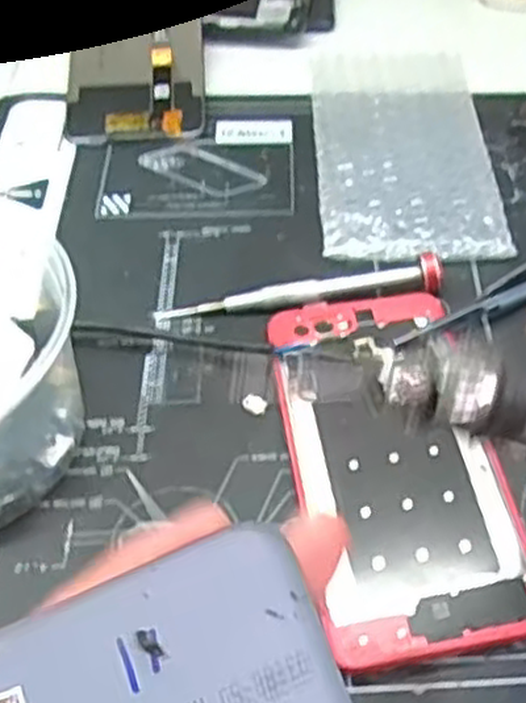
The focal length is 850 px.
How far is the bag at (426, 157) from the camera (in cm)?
43.3
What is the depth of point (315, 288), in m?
0.353
